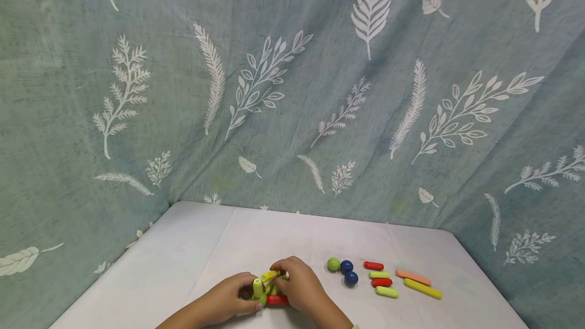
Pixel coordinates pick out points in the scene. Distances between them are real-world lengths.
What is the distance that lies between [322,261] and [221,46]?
677mm

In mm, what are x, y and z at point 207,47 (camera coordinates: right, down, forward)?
(-230, -310, 530)

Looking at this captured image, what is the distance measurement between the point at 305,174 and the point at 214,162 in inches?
12.30

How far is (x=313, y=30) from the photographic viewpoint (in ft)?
1.844

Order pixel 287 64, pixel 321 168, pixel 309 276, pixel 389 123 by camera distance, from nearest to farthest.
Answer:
pixel 309 276, pixel 287 64, pixel 389 123, pixel 321 168

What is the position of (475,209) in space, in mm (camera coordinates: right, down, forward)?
(552, 165, 710)

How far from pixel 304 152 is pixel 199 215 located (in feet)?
1.398

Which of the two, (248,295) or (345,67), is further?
(345,67)

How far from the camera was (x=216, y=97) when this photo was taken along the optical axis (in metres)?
0.596

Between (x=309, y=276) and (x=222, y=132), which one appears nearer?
(x=309, y=276)

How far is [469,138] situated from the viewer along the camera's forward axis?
666 millimetres

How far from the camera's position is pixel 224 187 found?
0.780m

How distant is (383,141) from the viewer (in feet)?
2.244

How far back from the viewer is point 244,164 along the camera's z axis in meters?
0.738

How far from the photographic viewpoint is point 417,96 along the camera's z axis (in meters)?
0.633

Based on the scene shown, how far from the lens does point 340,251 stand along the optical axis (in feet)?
2.130

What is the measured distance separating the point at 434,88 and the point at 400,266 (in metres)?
0.566

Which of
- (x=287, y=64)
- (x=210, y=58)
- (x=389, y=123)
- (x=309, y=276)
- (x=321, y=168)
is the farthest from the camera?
(x=321, y=168)

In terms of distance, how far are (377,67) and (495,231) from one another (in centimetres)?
63.2

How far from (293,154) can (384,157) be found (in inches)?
11.63

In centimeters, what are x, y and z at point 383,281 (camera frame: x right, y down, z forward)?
(20.8, 33.9, 57.4)

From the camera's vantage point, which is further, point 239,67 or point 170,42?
point 239,67

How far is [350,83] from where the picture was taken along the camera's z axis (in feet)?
1.960
